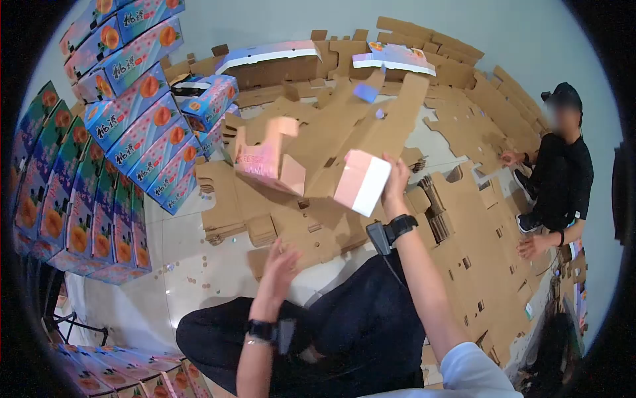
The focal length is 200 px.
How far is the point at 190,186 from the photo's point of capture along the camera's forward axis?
2.123 ft

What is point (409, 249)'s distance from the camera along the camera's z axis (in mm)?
344

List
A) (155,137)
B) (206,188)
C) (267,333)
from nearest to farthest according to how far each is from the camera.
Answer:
1. (267,333)
2. (155,137)
3. (206,188)

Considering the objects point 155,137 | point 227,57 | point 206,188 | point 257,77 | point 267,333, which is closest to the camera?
point 267,333

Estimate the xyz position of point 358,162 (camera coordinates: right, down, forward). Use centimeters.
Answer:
(7.1, -5.8, 35.9)

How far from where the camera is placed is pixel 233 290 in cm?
53.0

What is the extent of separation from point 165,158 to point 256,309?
0.503 metres

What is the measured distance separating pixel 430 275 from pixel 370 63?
103.4cm

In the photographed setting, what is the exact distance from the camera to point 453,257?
51.5 centimetres

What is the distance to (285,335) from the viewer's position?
0.290m

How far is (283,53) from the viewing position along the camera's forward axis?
73.3 centimetres

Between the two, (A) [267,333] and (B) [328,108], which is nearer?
(A) [267,333]

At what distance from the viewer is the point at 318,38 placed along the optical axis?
817 mm

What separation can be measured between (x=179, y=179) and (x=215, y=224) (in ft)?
0.700

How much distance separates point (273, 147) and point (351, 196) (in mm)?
188

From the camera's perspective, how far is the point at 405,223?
356 mm

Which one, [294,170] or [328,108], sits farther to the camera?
[328,108]

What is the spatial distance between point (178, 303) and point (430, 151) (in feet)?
3.940

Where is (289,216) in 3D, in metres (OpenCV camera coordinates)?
(-0.088, 0.066, 0.611)

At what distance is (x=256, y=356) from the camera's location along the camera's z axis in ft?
0.830

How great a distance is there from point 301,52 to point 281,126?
609 millimetres

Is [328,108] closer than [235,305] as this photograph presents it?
No

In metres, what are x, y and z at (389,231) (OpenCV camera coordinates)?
(0.139, 0.072, 0.380)
